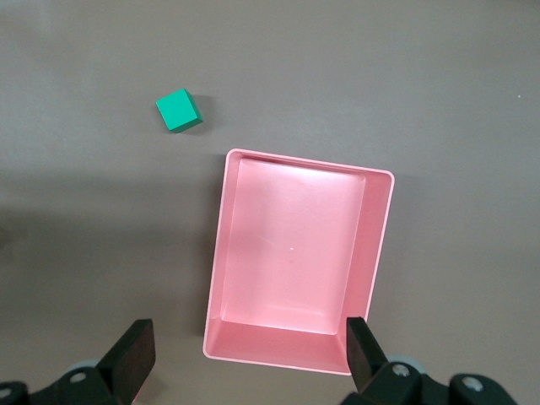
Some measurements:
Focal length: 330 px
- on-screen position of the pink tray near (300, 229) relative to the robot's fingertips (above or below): above
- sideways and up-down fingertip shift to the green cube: left: 13 cm, up: 16 cm
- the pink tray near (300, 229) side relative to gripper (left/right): right
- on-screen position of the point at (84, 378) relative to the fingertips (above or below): below
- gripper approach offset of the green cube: 36 cm
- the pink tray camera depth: 57 cm
